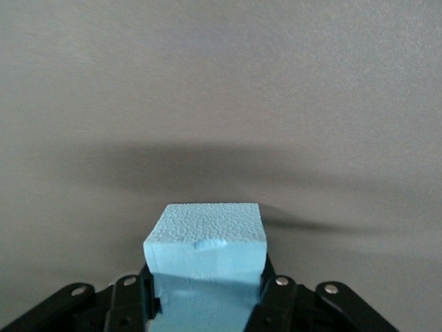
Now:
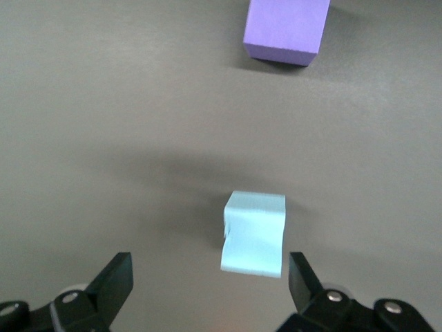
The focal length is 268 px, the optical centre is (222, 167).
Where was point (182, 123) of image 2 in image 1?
[54, 45]
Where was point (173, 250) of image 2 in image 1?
[79, 262]
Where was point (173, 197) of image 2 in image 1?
[63, 176]
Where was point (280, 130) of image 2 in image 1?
[218, 33]
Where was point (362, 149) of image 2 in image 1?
[373, 48]
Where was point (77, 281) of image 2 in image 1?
out of view
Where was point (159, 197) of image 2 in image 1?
[42, 178]
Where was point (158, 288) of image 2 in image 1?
hidden
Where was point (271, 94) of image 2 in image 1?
out of view
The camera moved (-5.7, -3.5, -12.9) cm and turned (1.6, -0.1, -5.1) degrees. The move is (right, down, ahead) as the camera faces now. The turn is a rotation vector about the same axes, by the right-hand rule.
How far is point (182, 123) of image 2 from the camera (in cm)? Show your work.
Match in image 1: (54, 45)
Lens distortion: small
Corrected for the turn = (54, 45) rotated by (-1.6, 0.1, 5.1) degrees = (68, 40)
Parallax in x = 68 - 182 = -114 px
Pixels from centre = 68 - 222 = -154 px
Depth = (focal length * move right - pixels from centre * move ahead) / parallax = (268 * (-5.7) - (-154) * (-12.9)) / (-114) = (-1527.6 - 1986.6) / (-114) = -3514.2 / (-114) = 30.8 cm
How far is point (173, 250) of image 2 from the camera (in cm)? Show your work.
Match in image 1: (79, 262)
Lens distortion: small
Corrected for the turn = (79, 262) rotated by (-1.6, 0.1, 5.1) degrees = (70, 257)
Parallax in x = 70 - 173 = -103 px
Pixels from centre = 70 - 222 = -152 px
Depth = (focal length * move right - pixels from centre * move ahead) / parallax = (268 * (-5.7) - (-152) * (-12.9)) / (-103) = (-1527.6 - 1960.8) / (-103) = -3488.4 / (-103) = 33.9 cm
